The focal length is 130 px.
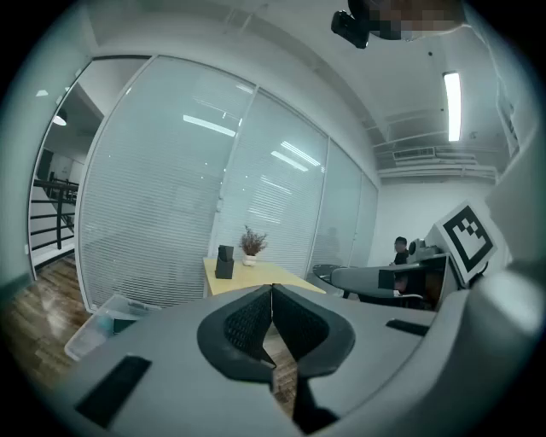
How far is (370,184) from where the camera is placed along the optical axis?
233.6cm

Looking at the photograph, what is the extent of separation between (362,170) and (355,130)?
817 mm

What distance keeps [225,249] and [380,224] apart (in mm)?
3358

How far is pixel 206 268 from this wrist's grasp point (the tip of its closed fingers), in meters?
0.730

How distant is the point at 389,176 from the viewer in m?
2.490

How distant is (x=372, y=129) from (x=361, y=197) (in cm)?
176.6

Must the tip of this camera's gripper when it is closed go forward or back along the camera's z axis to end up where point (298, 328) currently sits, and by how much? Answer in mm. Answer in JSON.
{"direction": "back", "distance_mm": 41}

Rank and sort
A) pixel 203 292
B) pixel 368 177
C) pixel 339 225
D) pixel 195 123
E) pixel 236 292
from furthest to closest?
pixel 368 177
pixel 339 225
pixel 203 292
pixel 195 123
pixel 236 292

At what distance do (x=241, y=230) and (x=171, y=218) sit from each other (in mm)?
534

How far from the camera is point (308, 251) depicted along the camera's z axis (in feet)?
4.693

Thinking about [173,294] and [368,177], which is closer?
[173,294]

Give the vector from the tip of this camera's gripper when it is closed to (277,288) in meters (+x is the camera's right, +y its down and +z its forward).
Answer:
(-0.005, 0.003, -0.014)

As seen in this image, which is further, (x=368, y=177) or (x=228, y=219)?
(x=368, y=177)

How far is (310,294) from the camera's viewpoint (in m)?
0.085

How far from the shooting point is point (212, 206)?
2.958 ft

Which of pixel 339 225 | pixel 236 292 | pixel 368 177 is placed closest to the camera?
pixel 236 292

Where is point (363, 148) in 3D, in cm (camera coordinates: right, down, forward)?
(181.8, -145.0, 211.8)

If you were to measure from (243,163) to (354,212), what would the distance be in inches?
74.57

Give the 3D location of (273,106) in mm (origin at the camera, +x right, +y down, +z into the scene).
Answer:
(-2, -1161, 1073)

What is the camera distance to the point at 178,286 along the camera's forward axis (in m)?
0.791

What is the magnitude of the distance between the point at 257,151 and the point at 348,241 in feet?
6.161

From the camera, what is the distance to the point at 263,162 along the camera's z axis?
107.0cm

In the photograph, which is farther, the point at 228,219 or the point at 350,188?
the point at 350,188

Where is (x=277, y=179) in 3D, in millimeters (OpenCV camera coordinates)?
(37, -365, 1157)

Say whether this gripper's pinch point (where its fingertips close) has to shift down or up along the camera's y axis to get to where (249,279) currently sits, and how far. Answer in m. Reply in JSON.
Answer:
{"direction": "down", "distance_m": 0.291}

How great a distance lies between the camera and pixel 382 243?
242.2cm

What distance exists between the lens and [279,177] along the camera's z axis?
1.163 m
